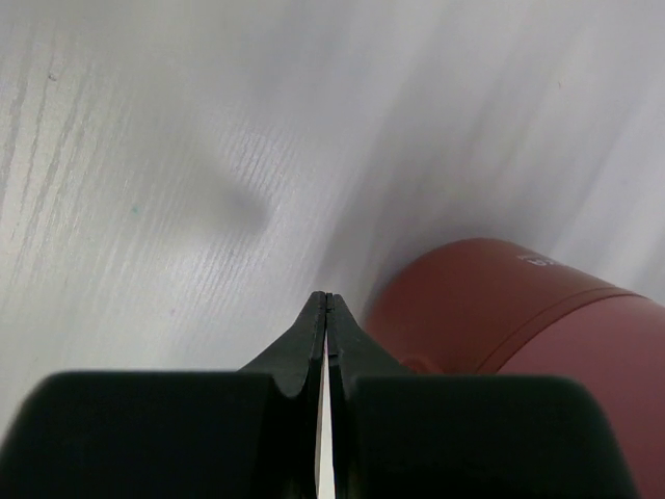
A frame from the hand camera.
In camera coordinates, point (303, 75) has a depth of 18.4cm.
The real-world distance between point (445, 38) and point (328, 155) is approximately 8.4cm.
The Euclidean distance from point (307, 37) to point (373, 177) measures 7.4cm.
